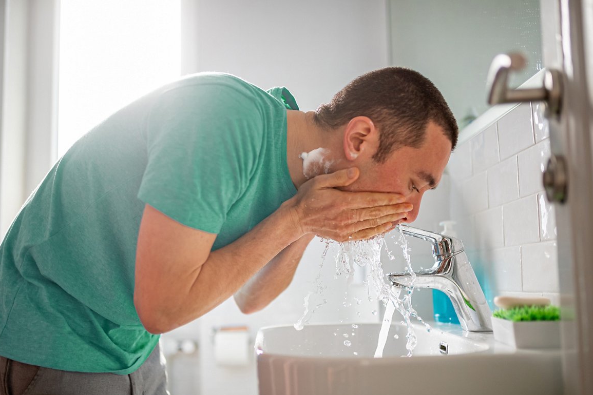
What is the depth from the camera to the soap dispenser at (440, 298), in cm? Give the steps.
Edges: (443, 220), (445, 323)
Physical size parallel to the image plane ≈ 23.7 cm
Size in the image = √((445 − 443)² + (323 − 220)²) = 103 px
Focal length ≈ 510 px
Distance = focal length × physical size / size in the image = 510 × 23.7 / 103 = 117.3 cm
